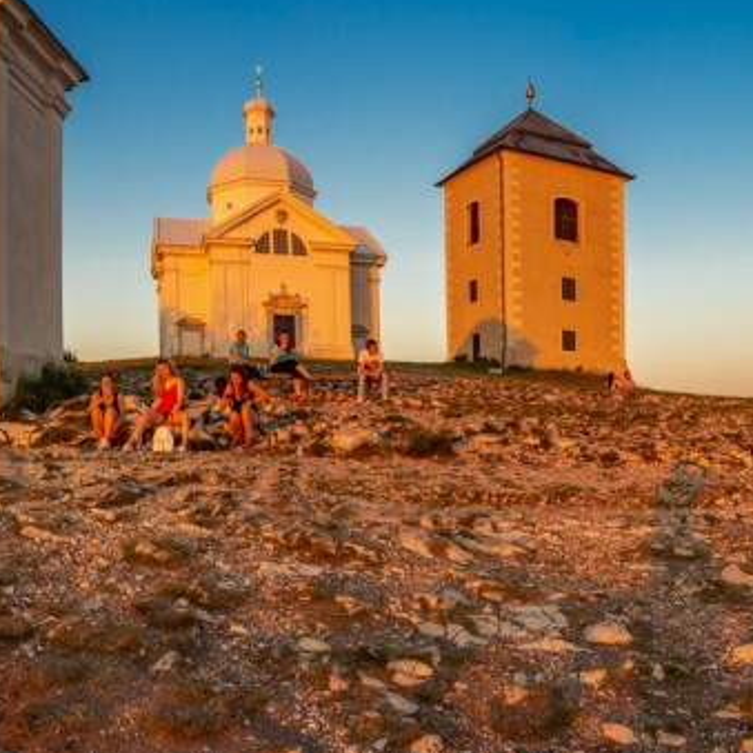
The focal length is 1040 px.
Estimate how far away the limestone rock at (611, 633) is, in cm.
714.5
